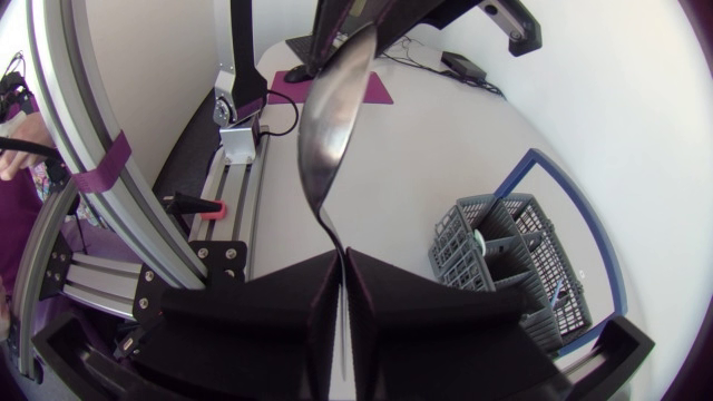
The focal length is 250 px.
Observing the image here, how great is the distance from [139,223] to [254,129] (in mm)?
319

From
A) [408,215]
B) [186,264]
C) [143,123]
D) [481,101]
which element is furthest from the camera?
[143,123]

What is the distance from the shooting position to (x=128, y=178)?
110mm

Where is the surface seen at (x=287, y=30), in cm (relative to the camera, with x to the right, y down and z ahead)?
(-61.3, -165.2, 224.3)

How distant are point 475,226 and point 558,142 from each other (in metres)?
0.652

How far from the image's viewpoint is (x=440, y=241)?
0.321m

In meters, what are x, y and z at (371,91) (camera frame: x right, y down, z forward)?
(0.075, -0.287, 0.719)

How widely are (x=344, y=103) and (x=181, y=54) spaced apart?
6.605 feet

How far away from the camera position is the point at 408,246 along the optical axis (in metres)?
0.370

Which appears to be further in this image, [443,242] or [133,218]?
[443,242]

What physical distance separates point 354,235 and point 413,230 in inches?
3.79

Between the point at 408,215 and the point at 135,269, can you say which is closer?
the point at 135,269

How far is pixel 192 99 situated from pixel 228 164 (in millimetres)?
1787

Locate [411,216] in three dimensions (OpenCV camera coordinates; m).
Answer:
(0.108, 0.048, 0.410)

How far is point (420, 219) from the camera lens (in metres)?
0.408

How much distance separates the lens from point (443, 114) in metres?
0.678

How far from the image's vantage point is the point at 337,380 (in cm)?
23.2

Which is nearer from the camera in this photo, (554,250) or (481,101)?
(554,250)

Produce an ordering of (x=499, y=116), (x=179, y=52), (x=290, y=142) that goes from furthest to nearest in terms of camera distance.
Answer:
1. (x=179, y=52)
2. (x=499, y=116)
3. (x=290, y=142)

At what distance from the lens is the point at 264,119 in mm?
577

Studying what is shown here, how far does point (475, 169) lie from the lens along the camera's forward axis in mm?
515

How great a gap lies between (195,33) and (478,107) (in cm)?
205.1

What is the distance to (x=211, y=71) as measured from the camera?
6.381 feet
